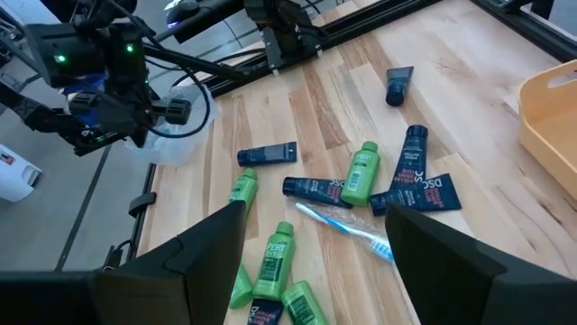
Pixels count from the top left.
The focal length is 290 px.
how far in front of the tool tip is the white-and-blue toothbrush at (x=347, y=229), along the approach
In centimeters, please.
about 23.3 cm
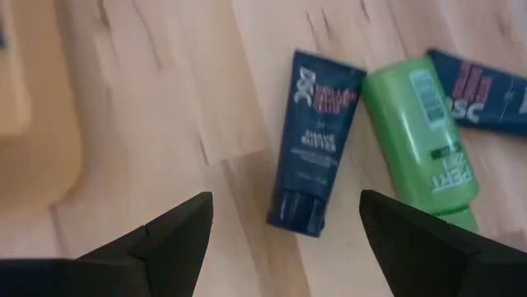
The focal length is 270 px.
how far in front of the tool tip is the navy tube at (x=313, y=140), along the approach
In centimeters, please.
about 3.6 cm
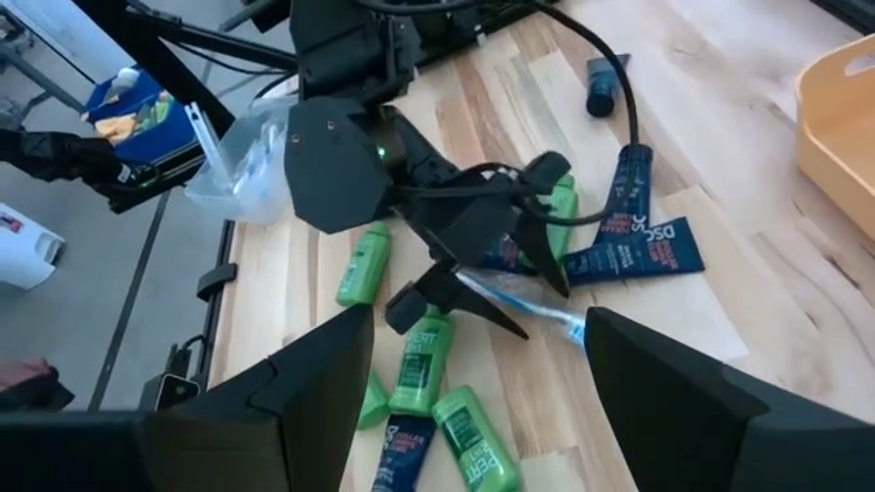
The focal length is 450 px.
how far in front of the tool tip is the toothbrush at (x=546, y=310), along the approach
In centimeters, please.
about 23.5 cm
